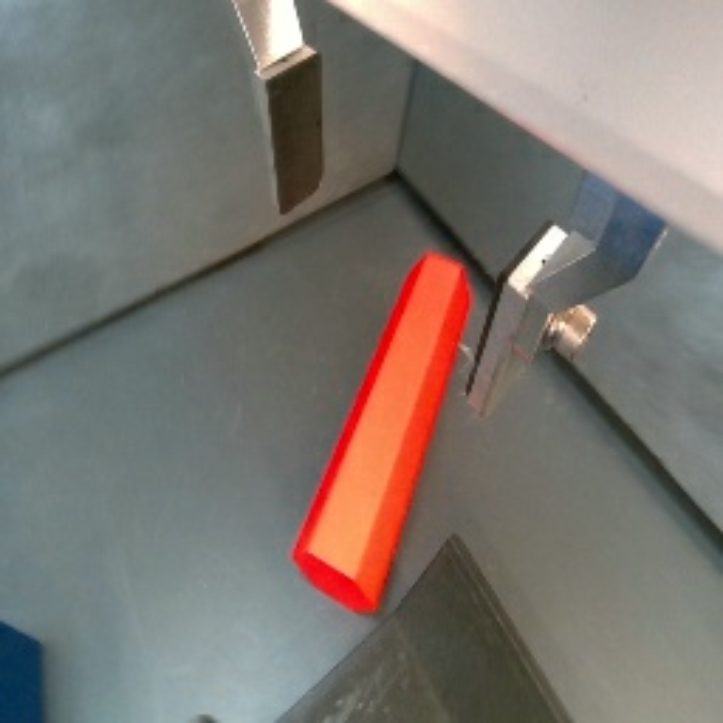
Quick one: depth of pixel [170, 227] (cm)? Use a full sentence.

Pixel [170, 227] lies at roughly 28.9 cm from the camera.

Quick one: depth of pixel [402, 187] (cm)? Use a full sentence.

Pixel [402, 187] lies at roughly 35.1 cm from the camera.

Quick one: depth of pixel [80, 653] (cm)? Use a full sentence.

Pixel [80, 653] lies at roughly 19.5 cm from the camera.

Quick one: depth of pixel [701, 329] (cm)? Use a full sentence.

Pixel [701, 329] lies at roughly 22.3 cm from the camera.

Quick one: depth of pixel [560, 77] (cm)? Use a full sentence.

Pixel [560, 77] lies at roughly 6.4 cm from the camera.

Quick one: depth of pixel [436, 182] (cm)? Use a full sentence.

Pixel [436, 182] lies at roughly 32.7 cm from the camera.

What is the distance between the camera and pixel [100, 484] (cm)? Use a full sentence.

In this image, the depth of pixel [100, 484] is roughly 23.3 cm.

